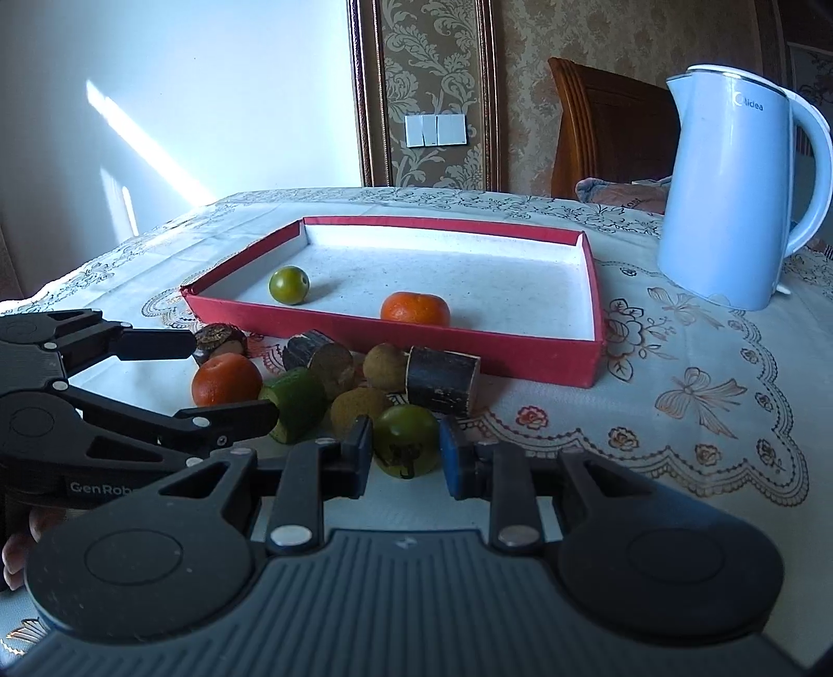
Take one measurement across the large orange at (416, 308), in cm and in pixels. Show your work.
Physical size ≈ 4.4 cm
Edges: (382, 304), (450, 312)
Size in the image = √((450 − 382)² + (312 − 304)²) = 68 px
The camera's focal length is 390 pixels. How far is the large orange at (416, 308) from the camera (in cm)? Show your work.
Distance from the camera = focal length × physical size / size in the image = 390 × 4.4 / 68 = 25.2 cm
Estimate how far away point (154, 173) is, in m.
0.858
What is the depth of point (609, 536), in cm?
5.1
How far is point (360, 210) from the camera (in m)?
0.570
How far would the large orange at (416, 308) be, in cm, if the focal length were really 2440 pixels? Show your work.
Distance from the camera = focal length × physical size / size in the image = 2440 × 4.4 / 68 = 157.9 cm
